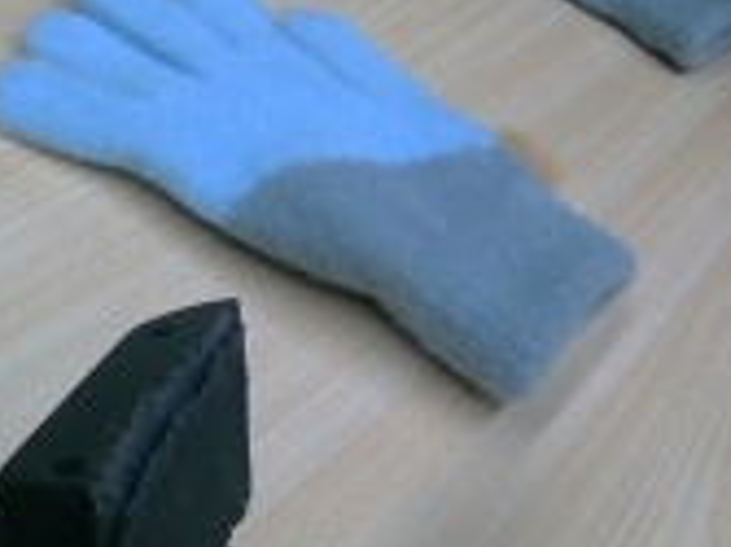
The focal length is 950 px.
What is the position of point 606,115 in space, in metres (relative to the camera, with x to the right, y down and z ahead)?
(0.067, -0.044, 0.261)

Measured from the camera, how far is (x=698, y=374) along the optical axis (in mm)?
204

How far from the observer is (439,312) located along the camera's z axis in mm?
174

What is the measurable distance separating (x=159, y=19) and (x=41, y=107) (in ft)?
0.123

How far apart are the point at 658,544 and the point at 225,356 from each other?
0.111 m

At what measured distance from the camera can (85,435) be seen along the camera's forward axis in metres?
0.075

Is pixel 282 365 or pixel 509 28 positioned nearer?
pixel 282 365

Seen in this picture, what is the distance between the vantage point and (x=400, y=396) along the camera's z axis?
0.585ft

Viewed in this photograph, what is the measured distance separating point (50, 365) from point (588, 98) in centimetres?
16.6

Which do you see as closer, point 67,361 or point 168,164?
point 67,361

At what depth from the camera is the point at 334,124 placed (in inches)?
8.16

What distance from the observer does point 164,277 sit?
0.596 feet

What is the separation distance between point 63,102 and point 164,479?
135 mm

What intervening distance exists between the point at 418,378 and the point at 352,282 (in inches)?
0.88

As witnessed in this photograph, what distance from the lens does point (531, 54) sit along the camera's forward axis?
0.270 meters

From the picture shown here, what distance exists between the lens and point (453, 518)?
16.4cm

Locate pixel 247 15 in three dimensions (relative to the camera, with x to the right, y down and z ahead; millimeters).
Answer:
(-27, -60, 229)

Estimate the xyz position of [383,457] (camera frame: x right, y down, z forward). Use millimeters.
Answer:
(3, 33, 168)

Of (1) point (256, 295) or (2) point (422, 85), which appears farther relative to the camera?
(2) point (422, 85)

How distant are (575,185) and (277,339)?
0.096 metres

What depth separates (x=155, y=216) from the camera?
7.53 inches

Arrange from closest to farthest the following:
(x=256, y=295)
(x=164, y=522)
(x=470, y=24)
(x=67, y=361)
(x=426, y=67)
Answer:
(x=164, y=522) < (x=67, y=361) < (x=256, y=295) < (x=426, y=67) < (x=470, y=24)

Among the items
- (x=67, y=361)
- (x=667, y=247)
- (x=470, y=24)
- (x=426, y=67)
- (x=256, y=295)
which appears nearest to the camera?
(x=67, y=361)
